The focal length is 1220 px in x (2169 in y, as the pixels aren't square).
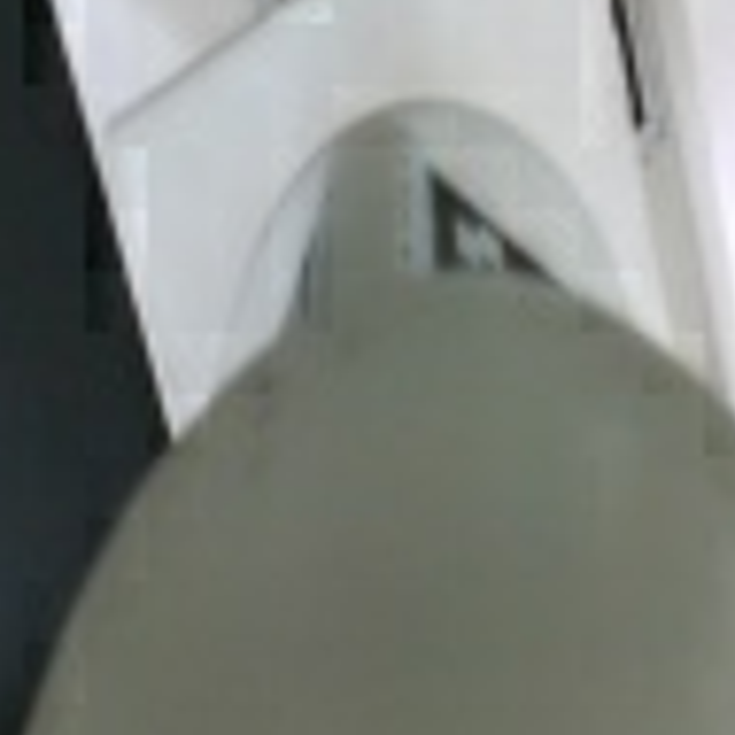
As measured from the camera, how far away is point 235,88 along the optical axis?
133mm

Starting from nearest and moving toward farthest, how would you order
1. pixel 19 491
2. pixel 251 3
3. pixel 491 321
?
pixel 491 321 < pixel 251 3 < pixel 19 491

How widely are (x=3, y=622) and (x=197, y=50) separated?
0.235 ft

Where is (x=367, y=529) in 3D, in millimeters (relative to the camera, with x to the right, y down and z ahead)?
(0, 5, 70)

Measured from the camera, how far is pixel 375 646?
0.227 ft

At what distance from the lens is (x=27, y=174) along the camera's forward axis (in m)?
0.20

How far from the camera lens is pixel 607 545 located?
0.225 ft

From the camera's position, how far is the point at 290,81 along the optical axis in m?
0.13

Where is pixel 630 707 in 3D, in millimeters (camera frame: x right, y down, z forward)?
(15, 11, 68)

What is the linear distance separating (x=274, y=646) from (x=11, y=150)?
138 millimetres

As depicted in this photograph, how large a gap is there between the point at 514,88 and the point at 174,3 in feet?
0.20

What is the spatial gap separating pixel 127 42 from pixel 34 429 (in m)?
0.05

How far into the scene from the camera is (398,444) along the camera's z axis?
0.07m

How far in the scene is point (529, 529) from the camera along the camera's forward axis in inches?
2.72

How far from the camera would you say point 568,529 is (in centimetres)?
6.9

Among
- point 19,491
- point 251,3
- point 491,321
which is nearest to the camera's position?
point 491,321

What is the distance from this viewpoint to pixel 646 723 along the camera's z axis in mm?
67

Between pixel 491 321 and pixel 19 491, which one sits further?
pixel 19 491

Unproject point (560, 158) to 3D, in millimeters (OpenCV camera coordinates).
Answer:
(22, -13, 136)
